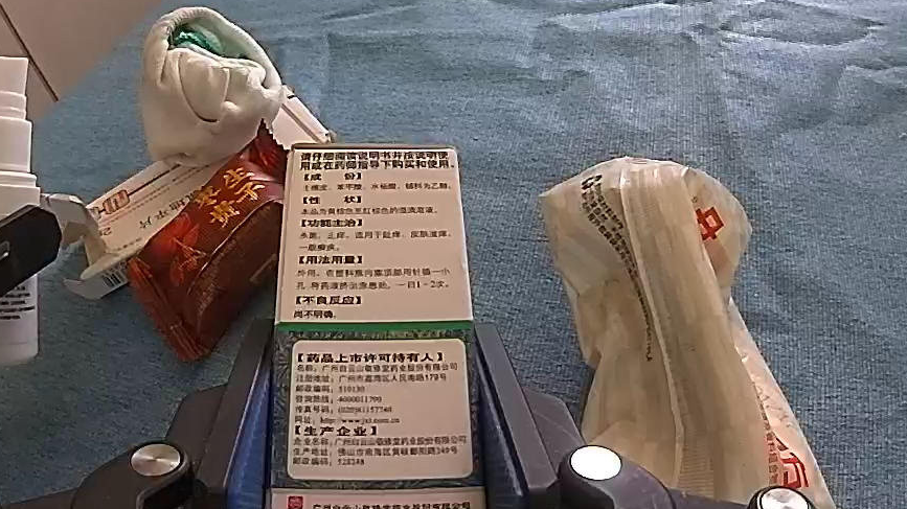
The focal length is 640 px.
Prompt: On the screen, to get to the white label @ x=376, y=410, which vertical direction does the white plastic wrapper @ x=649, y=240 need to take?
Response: Down

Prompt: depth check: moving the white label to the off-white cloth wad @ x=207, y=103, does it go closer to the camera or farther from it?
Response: Farther

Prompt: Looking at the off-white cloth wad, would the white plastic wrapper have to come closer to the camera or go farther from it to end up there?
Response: Farther

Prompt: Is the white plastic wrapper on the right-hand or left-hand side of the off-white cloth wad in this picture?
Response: Right

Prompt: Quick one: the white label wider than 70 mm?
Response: No

